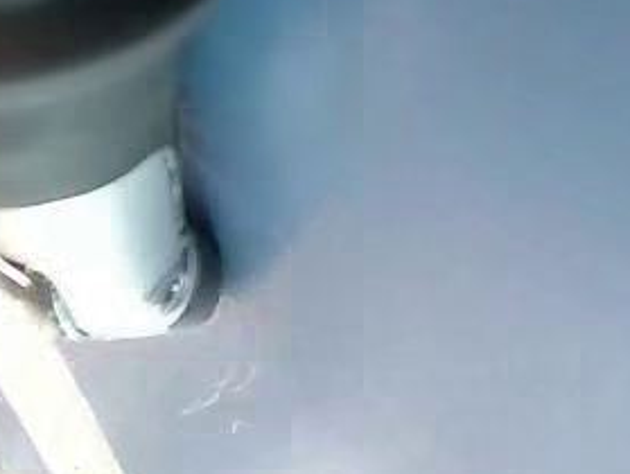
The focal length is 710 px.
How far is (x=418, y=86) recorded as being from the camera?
0.072 metres

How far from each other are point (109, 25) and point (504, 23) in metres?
0.039

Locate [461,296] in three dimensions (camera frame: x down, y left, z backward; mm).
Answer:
(7, -17, -84)

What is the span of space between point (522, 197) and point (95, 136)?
5.1 cm

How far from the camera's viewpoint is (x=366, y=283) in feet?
0.305

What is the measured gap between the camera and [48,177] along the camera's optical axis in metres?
0.092

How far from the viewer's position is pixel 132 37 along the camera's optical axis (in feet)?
0.238

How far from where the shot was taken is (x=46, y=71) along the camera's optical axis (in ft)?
0.232

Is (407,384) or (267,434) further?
(267,434)

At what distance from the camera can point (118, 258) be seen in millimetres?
106

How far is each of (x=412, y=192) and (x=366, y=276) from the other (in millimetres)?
16

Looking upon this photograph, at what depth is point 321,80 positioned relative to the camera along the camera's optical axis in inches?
3.11

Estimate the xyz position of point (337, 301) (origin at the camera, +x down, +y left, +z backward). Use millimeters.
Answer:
(9, -3, -101)

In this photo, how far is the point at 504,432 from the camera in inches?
3.61

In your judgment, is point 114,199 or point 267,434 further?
point 267,434

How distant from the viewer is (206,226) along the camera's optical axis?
112 mm

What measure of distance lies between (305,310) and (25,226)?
0.134ft

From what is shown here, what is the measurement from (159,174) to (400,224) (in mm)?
38

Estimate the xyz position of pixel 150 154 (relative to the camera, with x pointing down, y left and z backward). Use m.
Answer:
(-0.011, 0.022, -0.095)

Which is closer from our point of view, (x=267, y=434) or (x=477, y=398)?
(x=477, y=398)

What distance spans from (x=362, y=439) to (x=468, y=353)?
32 mm
